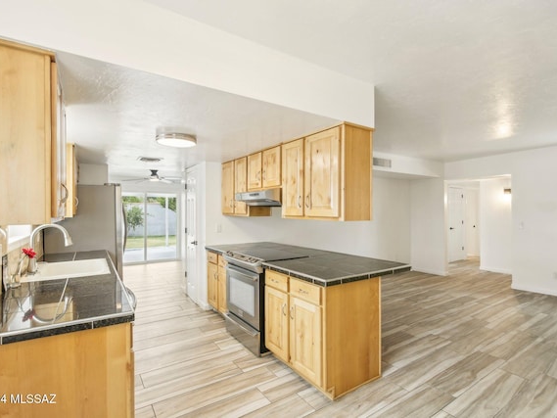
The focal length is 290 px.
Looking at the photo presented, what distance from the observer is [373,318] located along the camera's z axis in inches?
93.9

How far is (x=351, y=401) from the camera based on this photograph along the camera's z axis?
7.05ft

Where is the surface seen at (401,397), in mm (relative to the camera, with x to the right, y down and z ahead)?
(950, 1454, 2184)

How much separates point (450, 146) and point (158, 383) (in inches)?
199

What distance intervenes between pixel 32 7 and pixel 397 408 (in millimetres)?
3091

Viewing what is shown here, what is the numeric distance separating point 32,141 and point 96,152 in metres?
2.67

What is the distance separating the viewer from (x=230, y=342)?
317 centimetres

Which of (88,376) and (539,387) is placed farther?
(539,387)

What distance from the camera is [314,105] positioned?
2011mm

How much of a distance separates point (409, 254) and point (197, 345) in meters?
5.50

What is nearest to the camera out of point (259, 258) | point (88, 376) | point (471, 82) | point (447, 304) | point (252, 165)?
point (88, 376)

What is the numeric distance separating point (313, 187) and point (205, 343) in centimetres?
210

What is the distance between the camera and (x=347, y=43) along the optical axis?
67.4 inches

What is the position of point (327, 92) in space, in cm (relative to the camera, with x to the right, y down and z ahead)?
(35, -84, 206)

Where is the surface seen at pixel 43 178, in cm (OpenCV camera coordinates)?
(-102, -13, 126)

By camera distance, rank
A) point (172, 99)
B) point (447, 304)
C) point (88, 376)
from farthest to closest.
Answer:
point (447, 304), point (172, 99), point (88, 376)

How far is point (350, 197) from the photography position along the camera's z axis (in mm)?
2292

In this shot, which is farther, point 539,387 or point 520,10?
point 539,387

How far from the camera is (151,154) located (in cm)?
374

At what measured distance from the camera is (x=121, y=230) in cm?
412

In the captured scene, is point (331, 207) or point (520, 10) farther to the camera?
point (331, 207)

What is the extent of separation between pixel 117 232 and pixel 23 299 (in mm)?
2550

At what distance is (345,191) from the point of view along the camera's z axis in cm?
225
